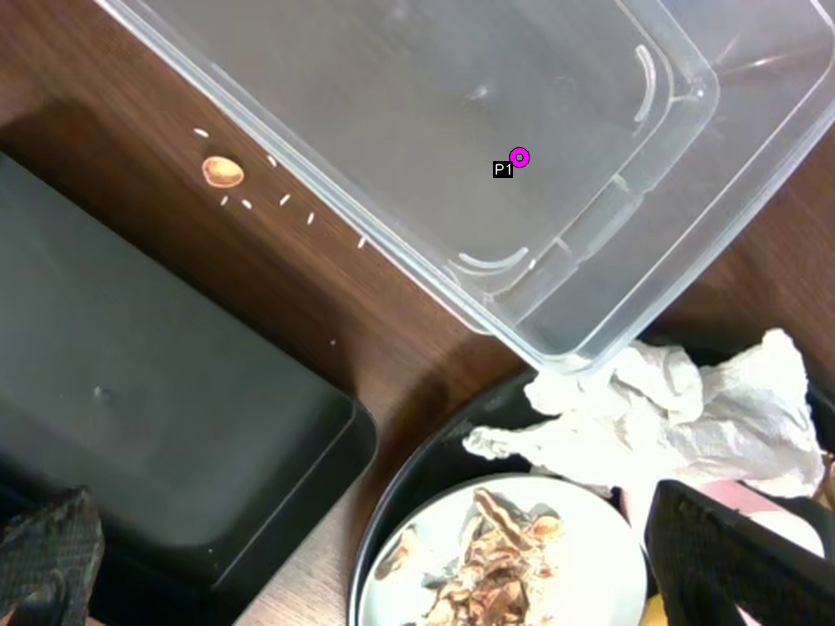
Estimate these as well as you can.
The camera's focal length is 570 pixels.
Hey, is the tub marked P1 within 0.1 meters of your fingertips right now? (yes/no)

No.

